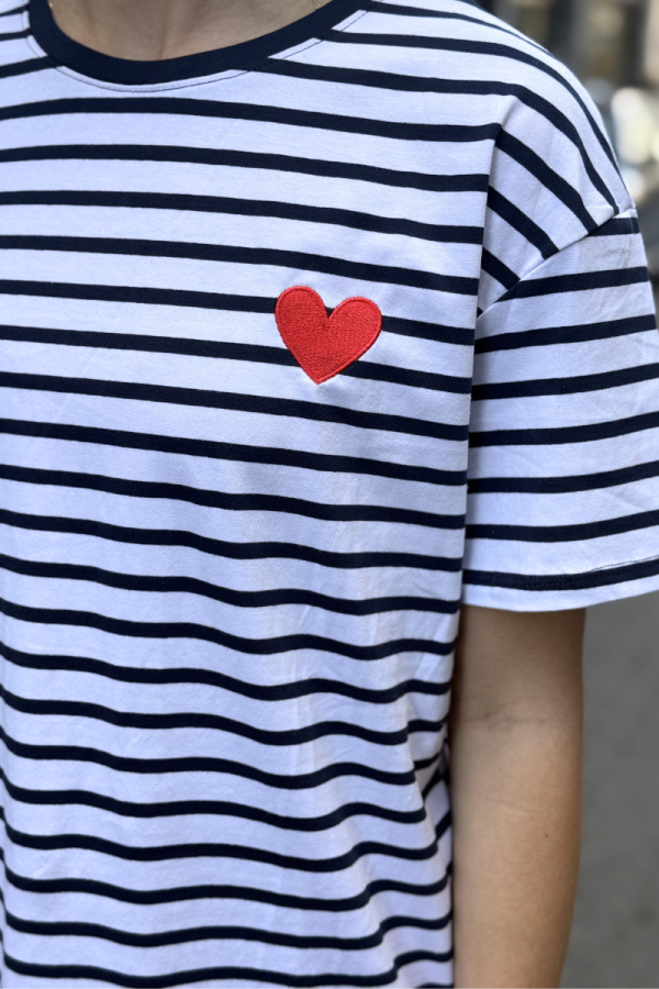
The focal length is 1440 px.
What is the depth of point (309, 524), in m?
0.898
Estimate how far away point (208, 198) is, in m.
0.883
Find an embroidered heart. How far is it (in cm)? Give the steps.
Position in the image: (325, 332)
Endpoints: (277, 321), (375, 341)
Span in the image = sqrt((375 - 277)^2 + (341 - 321)^2) = 100 px
Actual span ≈ 6.0 cm
Distance from the camera = focal length * actual span / span in the image = 1440 * 6.0 / 100 = 86.4 cm
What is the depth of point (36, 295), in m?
0.916
